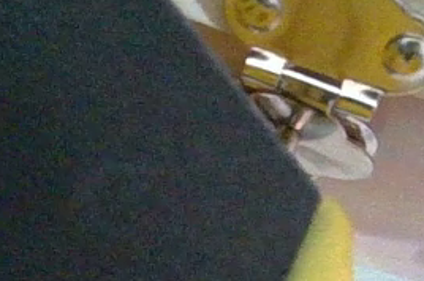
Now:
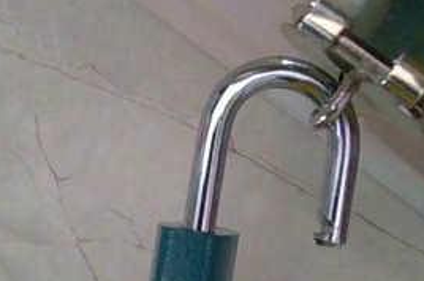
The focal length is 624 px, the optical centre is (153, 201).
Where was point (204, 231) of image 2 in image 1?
moved
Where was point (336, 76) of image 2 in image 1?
on the gripper
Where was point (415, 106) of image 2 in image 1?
on the gripper
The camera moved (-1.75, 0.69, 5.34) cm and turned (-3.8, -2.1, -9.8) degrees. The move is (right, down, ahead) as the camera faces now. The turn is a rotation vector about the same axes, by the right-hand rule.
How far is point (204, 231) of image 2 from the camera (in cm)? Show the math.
In image 1: it moved, so can't triangulate
Estimated depth ~ 7.8 cm
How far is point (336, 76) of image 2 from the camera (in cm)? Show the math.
In image 1: it moves with the camera, so can't triangulate
Estimated depth ~ 7.8 cm
